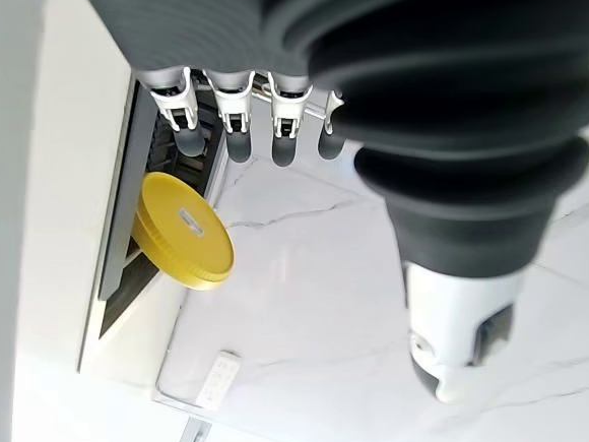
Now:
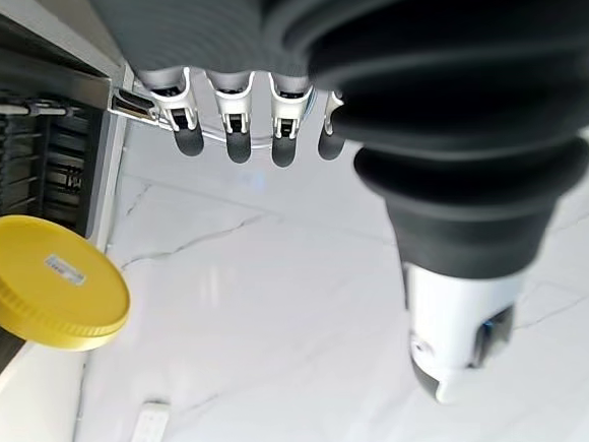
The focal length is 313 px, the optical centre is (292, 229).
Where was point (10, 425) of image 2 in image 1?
[132, 338]
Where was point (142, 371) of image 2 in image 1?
[224, 323]
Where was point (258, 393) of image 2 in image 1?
[319, 369]
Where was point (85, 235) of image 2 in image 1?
[204, 196]
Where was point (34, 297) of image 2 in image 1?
[171, 239]
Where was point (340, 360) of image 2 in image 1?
[406, 359]
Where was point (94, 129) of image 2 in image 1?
hidden
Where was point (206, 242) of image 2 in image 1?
[296, 219]
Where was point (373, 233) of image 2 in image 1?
hidden
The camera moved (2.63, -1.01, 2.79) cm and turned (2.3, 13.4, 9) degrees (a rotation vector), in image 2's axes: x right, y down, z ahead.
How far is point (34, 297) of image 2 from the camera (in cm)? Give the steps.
Match in image 1: (171, 239)
Lens distortion: small
With the camera's turn undone = (171, 239) rotated by (-2.3, -13.4, -9) degrees = (81, 281)
Shift in x = 81 - 34 = 47 px
Pixels from centre = 81 - 292 = -211 px
Depth = (focal length · move right - pixels from centre · move ahead) / shift = (313 · 2.63 - (-211) · 2.79) / 47 = (823.19 - (-588.69)) / 47 = 1411.88 / 47 = 30.0 cm
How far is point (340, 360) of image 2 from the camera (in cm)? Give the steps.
Match in image 1: (406, 359)
Lens distortion: small
With the camera's turn undone = (406, 359) rotated by (-2.3, -13.4, -9) degrees = (348, 352)
Shift in x = 348 - 340 = 8 px, too small to triangulate
Depth by eye ≈ 89.7 cm
